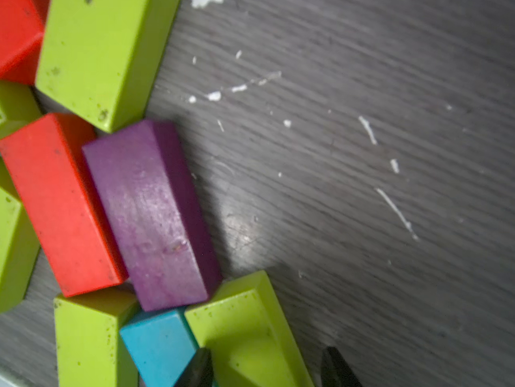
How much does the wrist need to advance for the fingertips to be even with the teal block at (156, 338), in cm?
0.7 cm

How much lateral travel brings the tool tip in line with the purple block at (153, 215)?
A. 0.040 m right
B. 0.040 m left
B.

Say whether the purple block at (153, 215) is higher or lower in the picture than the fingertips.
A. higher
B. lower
A.

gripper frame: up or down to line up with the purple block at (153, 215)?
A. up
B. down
A.

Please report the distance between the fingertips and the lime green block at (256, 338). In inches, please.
0.5 in

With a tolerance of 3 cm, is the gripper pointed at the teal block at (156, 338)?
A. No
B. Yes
A.

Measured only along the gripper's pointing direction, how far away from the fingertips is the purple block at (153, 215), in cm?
1.6 cm

